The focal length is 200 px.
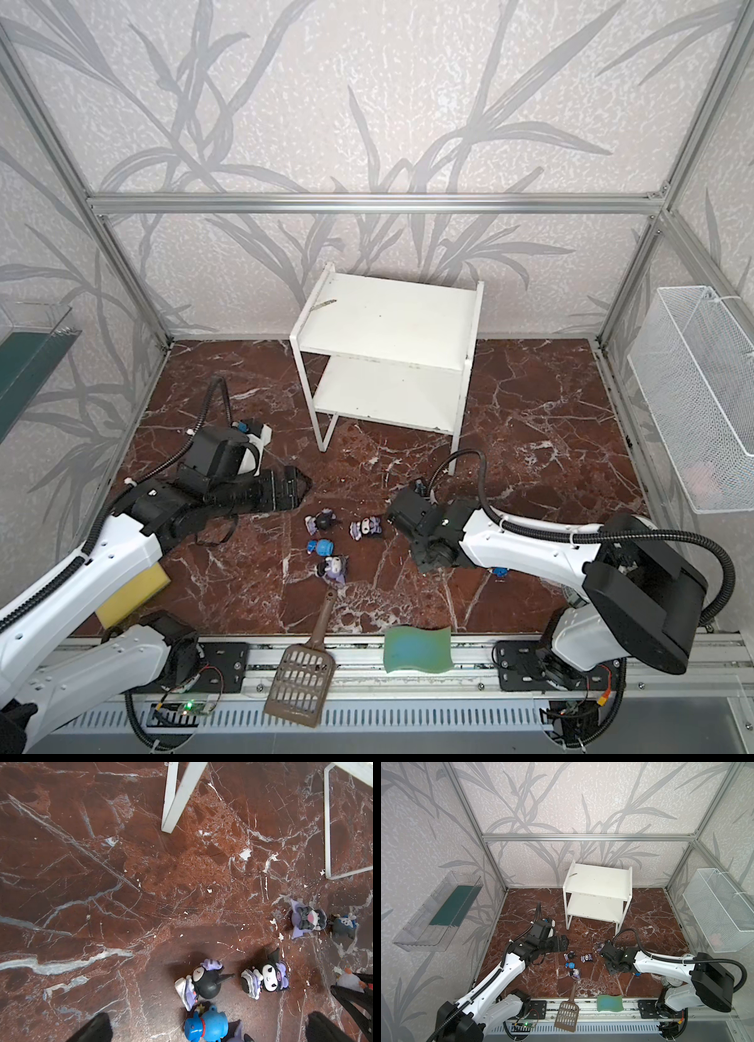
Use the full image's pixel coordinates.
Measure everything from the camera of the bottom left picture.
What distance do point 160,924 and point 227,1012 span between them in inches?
5.22

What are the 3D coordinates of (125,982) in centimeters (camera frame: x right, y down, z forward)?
(-6.2, 7.9, 21.7)

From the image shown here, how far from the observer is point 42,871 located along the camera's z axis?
212 mm

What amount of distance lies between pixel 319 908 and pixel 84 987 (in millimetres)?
345

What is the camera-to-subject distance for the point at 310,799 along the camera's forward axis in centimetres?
34.1

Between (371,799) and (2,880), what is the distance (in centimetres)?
63.4

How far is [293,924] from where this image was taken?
0.915 ft

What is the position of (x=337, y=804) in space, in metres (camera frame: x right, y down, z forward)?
(0.292, -0.176, 0.364)

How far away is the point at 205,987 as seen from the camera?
204 mm

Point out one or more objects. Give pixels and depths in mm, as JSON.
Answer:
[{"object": "blue-headed toy", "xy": [205, 1028], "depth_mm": 209}]

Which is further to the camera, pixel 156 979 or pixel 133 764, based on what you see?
pixel 133 764

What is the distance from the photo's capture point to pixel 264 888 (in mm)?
285

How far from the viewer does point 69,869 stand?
0.716ft

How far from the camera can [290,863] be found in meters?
0.308

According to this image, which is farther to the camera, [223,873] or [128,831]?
[223,873]

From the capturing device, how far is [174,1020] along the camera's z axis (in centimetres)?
22.5

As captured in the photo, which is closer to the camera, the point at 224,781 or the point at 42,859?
the point at 42,859

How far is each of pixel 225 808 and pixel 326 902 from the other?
0.227 m
